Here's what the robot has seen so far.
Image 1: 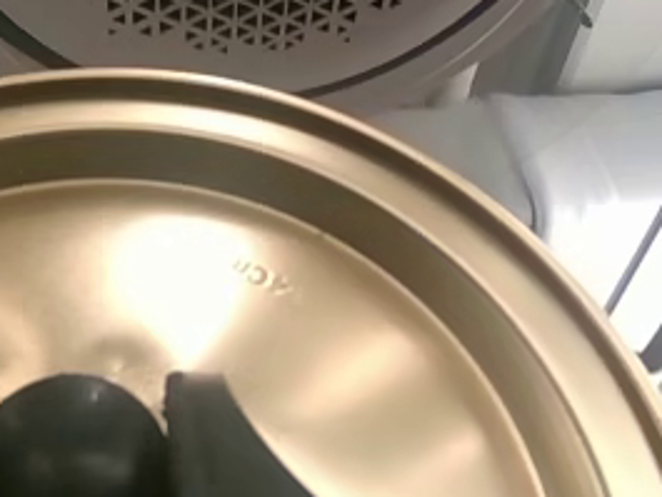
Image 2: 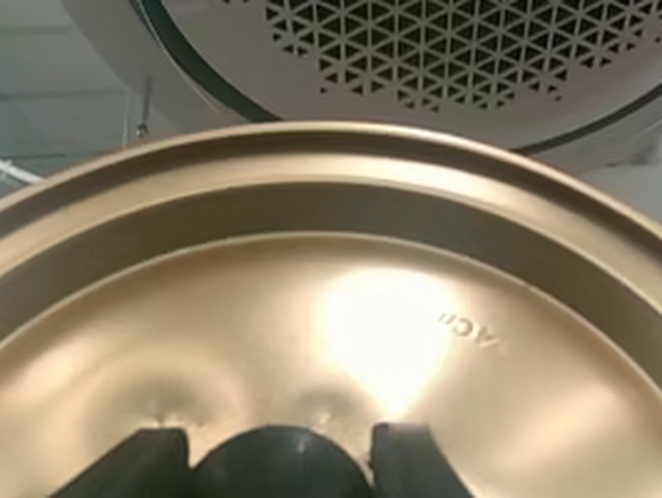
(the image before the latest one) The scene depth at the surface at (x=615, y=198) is 6 feet.
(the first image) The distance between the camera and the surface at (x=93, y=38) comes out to 4 feet.
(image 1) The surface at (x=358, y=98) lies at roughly 4 feet from the camera.
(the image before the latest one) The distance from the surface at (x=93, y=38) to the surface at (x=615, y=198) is 4 feet.
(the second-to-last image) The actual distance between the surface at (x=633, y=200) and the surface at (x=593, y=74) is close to 1 foot.
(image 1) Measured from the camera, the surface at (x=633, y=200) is 6 feet away.
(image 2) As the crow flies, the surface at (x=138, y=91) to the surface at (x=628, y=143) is 2 feet.
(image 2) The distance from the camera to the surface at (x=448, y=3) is 4 feet.
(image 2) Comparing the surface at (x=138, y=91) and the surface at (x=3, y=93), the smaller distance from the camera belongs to the surface at (x=138, y=91).
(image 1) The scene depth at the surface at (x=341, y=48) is 4 feet.
